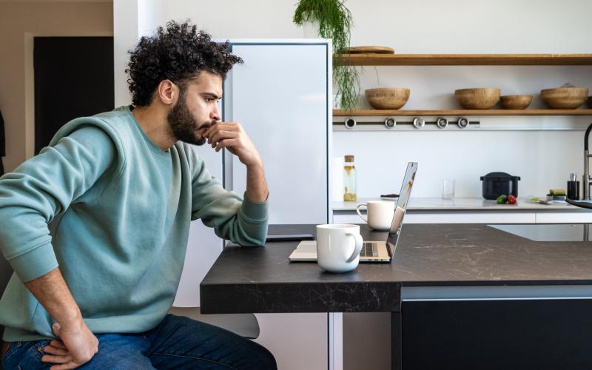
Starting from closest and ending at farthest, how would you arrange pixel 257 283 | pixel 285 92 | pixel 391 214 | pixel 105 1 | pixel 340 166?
pixel 257 283, pixel 391 214, pixel 285 92, pixel 340 166, pixel 105 1

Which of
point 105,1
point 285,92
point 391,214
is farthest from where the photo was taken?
point 105,1

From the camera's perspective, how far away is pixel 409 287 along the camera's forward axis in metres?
1.09

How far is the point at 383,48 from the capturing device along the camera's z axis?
3.64 meters

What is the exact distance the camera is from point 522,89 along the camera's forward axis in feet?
13.1

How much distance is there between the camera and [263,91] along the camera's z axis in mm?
2895

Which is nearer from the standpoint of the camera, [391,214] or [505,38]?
[391,214]

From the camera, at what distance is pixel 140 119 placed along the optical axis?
59.7 inches

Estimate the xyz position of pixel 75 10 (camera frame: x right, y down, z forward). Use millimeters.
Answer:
(-2005, -1582, 5230)

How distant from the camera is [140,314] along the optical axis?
1430 millimetres

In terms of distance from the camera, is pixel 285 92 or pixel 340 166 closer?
pixel 285 92

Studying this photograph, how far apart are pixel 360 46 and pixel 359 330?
231 cm

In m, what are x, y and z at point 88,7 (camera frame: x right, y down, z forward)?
(-1.89, -1.61, 5.24)

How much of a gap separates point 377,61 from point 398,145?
60 cm

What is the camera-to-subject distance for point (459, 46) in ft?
13.1

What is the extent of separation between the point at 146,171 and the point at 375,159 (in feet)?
8.94

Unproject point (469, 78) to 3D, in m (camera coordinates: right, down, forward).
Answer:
(1.20, -0.74, 3.99)

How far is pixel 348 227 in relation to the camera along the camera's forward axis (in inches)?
46.1

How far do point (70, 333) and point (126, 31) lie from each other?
2.35 meters

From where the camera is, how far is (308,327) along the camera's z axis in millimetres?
2783

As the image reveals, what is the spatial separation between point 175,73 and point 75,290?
0.61m

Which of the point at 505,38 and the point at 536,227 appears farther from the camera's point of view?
the point at 505,38

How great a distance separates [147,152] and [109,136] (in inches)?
5.9
